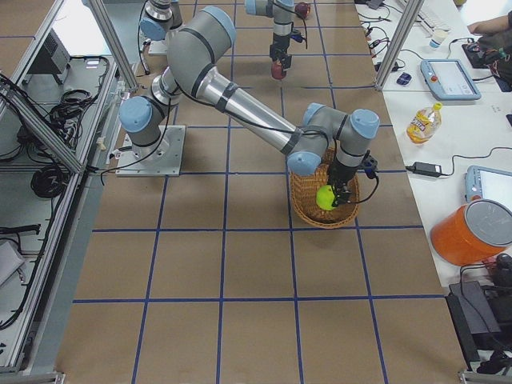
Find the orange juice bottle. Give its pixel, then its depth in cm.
(425, 125), 126.0 cm
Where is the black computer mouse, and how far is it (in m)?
(405, 78), 1.529 m
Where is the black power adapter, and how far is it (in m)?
(425, 169), 1.256 m
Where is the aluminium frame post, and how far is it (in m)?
(410, 18), 1.106 m
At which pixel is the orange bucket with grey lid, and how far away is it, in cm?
(478, 230), 92.0 cm
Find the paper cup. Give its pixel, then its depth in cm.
(438, 35), 163.0 cm
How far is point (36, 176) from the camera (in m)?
1.920
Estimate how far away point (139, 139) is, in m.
1.082
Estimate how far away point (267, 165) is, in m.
1.203
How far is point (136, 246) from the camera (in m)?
1.035
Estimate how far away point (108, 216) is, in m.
1.091
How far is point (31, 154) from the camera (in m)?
2.040
